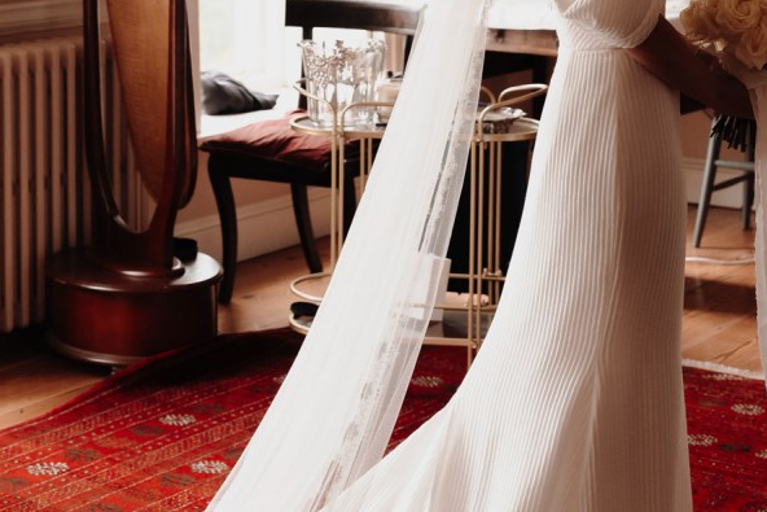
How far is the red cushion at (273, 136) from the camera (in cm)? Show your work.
Endpoints: (202, 139), (330, 154)
True span ≈ 39.4 cm
Span in pixels = √((330 - 202)² + (154 - 139)²) = 129 px
Focal length ≈ 1630 px
Depth = focal length · true span / span in pixels = 1630 · 39.4 / 129 = 497.8 cm
